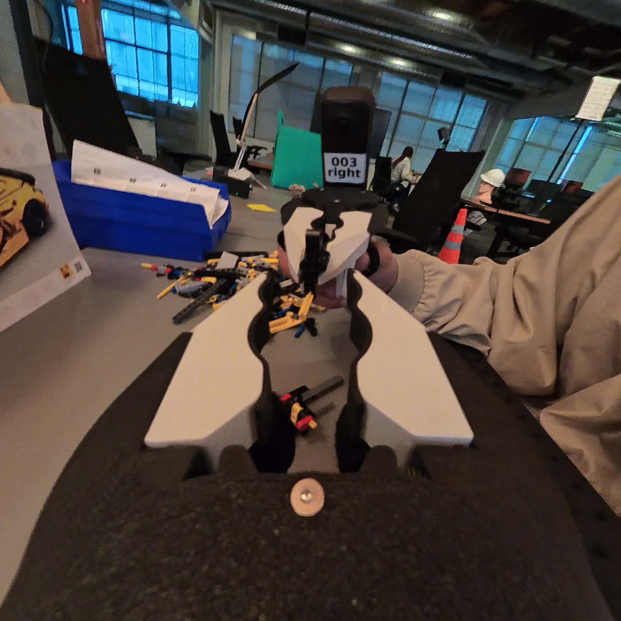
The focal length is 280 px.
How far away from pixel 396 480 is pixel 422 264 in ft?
1.141

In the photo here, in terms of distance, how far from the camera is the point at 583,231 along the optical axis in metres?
0.331

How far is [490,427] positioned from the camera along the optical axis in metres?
0.066

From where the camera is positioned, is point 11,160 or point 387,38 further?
point 387,38

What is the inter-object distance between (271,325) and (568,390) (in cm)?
37.6

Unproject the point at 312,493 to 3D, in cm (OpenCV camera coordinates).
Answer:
(0.0, 3.3, 5.3)

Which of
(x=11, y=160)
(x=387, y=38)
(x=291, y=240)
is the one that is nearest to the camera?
(x=291, y=240)

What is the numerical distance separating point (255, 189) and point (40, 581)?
1.315 meters

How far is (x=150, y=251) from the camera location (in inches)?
18.69

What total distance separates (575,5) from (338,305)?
15.173 feet

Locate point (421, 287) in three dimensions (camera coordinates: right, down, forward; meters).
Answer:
(0.139, -0.030, 0.355)

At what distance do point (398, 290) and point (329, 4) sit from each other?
5.656m

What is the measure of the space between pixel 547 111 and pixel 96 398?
723.1cm

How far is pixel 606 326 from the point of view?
29.4 cm

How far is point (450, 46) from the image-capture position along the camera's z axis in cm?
427.2

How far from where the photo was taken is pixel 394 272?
1.019 ft

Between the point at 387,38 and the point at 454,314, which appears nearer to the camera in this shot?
the point at 454,314

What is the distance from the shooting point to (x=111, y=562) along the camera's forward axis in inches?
1.75

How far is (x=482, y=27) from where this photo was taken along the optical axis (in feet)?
12.461

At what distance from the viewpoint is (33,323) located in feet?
0.979

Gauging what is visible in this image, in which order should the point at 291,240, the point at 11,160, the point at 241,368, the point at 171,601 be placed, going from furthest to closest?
the point at 11,160 → the point at 291,240 → the point at 241,368 → the point at 171,601

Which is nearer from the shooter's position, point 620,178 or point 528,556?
point 528,556

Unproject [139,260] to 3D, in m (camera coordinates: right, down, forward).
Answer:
(-0.275, -0.082, 0.457)
